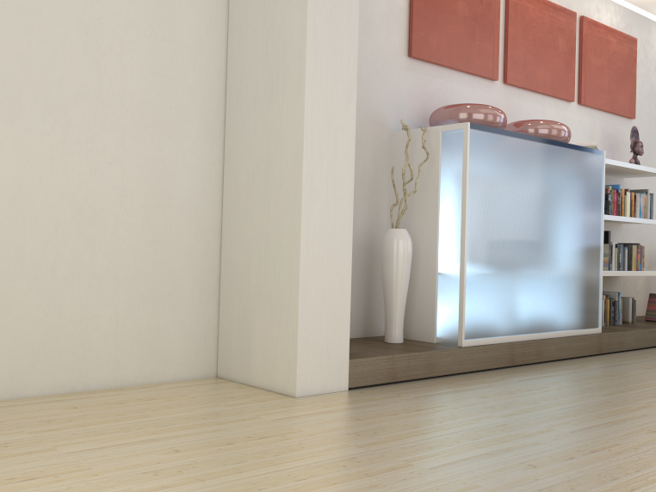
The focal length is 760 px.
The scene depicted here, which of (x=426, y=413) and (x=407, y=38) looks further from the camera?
(x=407, y=38)

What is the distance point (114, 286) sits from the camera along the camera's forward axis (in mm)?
3944

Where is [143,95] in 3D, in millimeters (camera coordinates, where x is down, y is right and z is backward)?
(-791, -972, -4029)

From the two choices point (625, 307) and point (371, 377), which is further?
point (625, 307)

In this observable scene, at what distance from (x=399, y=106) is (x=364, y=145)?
453 mm

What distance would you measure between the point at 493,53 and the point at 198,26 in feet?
8.63

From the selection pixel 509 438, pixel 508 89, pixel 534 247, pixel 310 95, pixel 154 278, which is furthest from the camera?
pixel 508 89

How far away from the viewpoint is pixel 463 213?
472cm

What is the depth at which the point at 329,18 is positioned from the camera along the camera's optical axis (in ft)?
12.8

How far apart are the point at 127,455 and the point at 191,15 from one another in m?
2.51

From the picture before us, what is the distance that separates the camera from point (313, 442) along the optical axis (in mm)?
2945

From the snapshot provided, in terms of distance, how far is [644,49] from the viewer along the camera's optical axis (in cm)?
759

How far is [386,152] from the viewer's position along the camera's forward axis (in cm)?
521

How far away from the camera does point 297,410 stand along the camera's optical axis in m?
3.51

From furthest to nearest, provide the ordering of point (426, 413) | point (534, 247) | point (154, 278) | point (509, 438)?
point (534, 247), point (154, 278), point (426, 413), point (509, 438)

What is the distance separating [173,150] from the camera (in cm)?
415

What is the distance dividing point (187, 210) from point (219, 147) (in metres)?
0.42

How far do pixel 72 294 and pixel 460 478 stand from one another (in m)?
2.19

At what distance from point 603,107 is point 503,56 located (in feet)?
5.00

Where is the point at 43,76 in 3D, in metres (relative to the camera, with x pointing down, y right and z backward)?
(-0.82, -1.37, -3.69)

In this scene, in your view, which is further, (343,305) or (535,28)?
(535,28)

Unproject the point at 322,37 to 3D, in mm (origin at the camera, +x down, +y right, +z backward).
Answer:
(-1066, -28, -3883)

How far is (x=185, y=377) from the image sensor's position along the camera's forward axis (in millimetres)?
4227
